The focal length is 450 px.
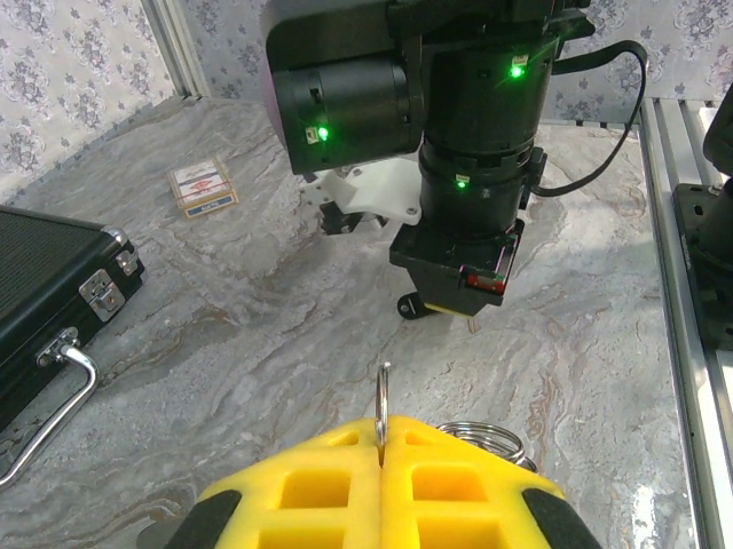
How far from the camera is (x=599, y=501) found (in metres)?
0.253

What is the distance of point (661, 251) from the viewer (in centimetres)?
39.1

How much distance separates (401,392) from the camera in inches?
12.39

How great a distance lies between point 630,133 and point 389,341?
1.351 ft

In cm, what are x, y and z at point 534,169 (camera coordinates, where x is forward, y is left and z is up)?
(23.8, -8.6, 5.6)

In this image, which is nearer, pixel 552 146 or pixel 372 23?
pixel 372 23

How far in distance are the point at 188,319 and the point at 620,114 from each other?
0.609 m

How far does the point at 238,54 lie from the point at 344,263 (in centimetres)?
53.0

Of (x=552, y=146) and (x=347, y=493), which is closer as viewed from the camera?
(x=347, y=493)

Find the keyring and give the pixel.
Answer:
(384, 400)

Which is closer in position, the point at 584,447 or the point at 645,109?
the point at 584,447

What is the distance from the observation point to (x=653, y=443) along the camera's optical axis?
0.899 feet

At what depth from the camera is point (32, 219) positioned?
0.399m

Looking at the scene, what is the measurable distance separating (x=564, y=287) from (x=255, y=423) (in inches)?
10.33

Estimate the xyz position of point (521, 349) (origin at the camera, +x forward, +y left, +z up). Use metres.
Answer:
(0.331, -0.110, -0.055)

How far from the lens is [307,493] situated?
7.3cm

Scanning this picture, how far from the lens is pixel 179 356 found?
0.354 metres

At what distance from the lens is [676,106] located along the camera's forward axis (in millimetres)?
565
